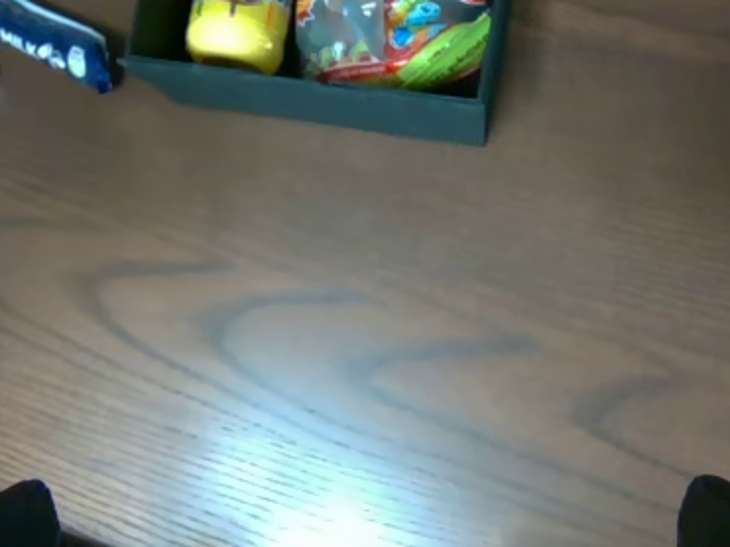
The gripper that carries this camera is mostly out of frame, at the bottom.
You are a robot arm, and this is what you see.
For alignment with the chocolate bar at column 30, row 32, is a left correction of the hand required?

Yes

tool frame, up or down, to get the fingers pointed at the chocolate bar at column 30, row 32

Up

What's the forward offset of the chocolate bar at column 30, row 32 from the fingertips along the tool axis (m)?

0.372 m

